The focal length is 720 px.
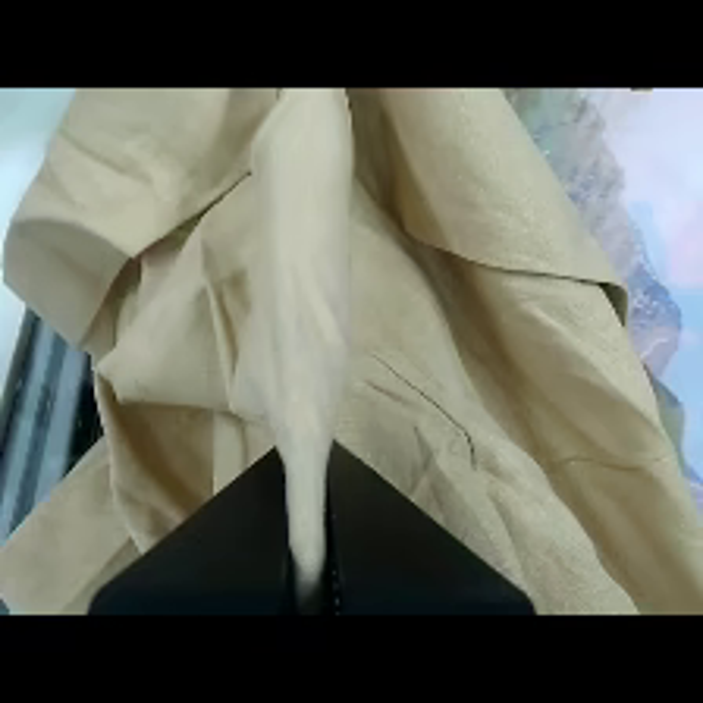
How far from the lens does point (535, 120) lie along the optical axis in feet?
2.248

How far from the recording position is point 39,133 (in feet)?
1.966

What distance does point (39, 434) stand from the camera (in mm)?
418

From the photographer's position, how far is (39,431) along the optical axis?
1.375 ft

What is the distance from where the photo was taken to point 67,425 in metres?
0.422
